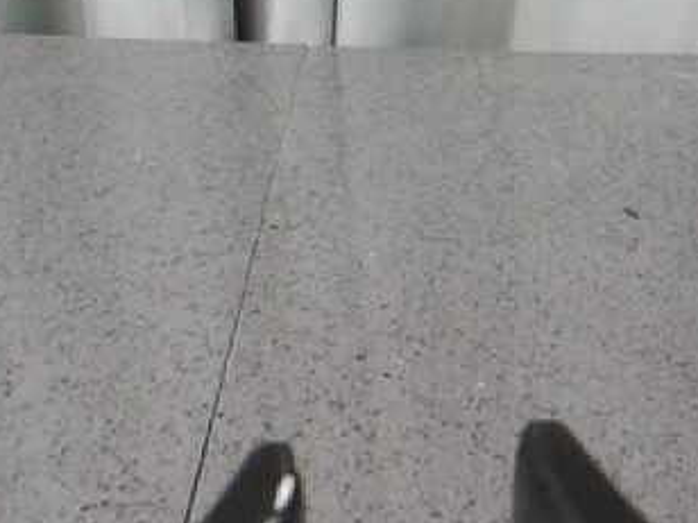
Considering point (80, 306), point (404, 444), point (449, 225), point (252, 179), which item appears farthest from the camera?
point (252, 179)

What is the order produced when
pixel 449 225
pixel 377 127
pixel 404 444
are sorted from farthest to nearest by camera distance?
pixel 377 127 > pixel 449 225 > pixel 404 444

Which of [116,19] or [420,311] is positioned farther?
[116,19]

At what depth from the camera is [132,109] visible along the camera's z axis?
1.961 feet

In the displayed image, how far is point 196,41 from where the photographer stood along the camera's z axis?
677mm

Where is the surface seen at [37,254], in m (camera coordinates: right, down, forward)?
(-0.131, -0.003, 0.479)

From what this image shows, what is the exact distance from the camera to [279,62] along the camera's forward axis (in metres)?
0.651

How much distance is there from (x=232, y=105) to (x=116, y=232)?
0.445 ft

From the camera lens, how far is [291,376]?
16.18 inches

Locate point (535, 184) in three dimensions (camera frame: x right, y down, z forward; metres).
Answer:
(0.090, -0.037, 0.531)

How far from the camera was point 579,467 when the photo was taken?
4.05 inches

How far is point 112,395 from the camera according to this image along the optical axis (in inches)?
15.87

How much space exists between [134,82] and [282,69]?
0.274ft

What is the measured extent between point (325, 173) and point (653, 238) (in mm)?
158

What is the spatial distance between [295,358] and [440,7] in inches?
13.27

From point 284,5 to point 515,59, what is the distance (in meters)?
0.143

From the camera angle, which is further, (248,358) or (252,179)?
(252,179)

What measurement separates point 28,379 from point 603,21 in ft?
1.414

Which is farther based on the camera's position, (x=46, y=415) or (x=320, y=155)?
(x=320, y=155)

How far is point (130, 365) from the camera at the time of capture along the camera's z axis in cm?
41.6

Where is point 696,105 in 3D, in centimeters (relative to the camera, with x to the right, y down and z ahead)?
(19.2, -8.6, 60.7)

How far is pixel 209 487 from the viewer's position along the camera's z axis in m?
0.364

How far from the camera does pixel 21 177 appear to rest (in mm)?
536
